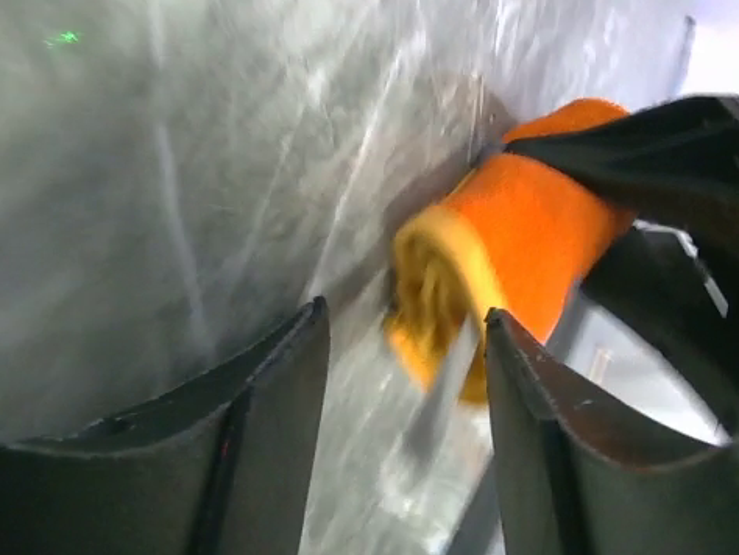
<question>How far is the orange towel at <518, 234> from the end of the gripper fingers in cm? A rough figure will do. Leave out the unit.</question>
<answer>5</answer>
